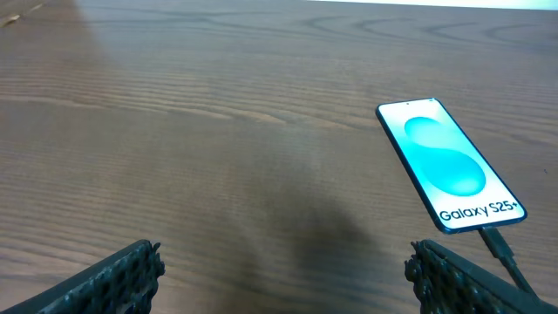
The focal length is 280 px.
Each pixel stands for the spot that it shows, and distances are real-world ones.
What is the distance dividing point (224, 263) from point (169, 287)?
0.137 feet

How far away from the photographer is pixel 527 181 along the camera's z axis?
26.0 centimetres

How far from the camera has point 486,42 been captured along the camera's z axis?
42.8 cm

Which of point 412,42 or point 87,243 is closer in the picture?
point 87,243

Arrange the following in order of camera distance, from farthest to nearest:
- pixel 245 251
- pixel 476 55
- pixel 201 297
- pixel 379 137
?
pixel 476 55
pixel 379 137
pixel 245 251
pixel 201 297

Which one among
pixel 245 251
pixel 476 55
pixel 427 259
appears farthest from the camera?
pixel 476 55

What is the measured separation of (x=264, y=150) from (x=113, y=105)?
20.1 centimetres

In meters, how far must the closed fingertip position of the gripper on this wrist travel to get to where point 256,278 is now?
0.127

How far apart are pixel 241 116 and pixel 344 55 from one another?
0.622ft

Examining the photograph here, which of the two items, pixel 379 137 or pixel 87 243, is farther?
pixel 379 137

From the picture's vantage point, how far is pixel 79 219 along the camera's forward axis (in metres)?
0.242

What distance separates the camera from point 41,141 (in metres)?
0.304

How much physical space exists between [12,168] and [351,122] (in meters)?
0.352

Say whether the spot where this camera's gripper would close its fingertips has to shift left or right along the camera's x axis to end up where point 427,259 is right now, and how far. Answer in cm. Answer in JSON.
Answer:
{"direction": "right", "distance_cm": 4.5}

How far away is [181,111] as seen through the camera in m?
0.334

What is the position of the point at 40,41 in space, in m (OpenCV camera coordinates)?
(-0.389, -0.188, 0.454)

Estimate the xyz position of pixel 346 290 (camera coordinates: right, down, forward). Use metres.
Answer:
(0.047, 0.095, 0.202)

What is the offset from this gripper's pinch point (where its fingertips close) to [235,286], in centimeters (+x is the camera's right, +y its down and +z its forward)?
(-3.2, 6.0, 10.9)

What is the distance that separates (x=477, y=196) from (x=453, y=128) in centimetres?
8.4

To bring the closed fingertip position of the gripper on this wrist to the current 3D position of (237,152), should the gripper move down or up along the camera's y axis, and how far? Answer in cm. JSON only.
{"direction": "up", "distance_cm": 3.9}

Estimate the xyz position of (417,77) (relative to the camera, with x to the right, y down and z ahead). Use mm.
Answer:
(179, -106, 371)

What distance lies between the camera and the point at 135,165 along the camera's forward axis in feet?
0.920

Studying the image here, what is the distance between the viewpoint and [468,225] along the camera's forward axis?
22.5 centimetres

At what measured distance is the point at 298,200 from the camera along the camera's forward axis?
25.1 centimetres

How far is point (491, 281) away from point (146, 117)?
34.1cm

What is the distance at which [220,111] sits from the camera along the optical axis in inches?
13.04
